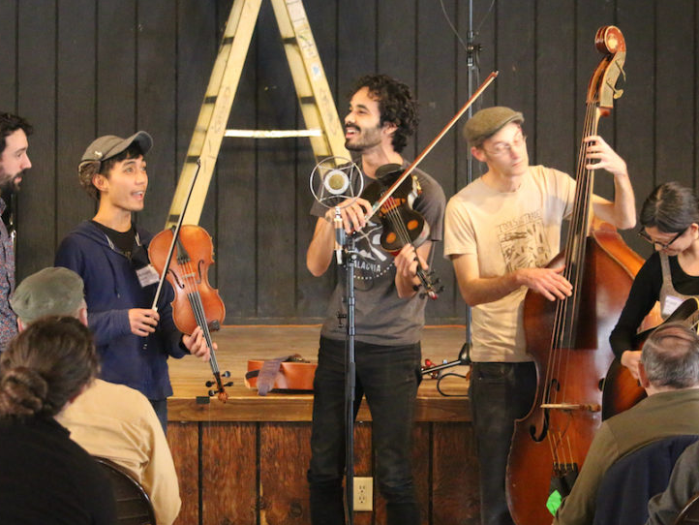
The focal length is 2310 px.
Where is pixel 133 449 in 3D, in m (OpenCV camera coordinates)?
(-0.44, 0.38, 4.73)

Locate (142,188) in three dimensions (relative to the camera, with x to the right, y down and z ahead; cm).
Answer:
(-57, -20, 633)

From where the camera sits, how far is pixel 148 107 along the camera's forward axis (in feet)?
39.1

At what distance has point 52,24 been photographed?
11.8m

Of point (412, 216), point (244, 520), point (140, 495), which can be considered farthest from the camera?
point (244, 520)

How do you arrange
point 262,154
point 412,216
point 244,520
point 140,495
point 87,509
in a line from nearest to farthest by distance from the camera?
point 87,509, point 140,495, point 412,216, point 244,520, point 262,154

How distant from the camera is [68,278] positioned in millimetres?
5143

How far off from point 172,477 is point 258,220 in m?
7.23

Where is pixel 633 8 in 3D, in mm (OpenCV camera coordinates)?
(1488, -1330, 12122)

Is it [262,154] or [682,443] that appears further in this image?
[262,154]

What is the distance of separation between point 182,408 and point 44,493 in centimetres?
333

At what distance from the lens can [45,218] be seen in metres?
12.0

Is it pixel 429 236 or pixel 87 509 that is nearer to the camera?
pixel 87 509

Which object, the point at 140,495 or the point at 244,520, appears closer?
the point at 140,495

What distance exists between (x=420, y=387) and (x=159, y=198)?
4.65 meters

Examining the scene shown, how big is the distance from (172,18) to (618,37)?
5.83m

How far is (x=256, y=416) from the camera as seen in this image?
22.9 ft

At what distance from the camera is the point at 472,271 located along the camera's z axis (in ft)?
21.3

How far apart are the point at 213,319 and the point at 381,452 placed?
602mm

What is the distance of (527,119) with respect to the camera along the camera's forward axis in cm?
1216

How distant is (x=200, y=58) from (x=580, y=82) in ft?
6.54

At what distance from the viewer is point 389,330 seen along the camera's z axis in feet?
20.9

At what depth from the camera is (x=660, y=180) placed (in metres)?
12.3
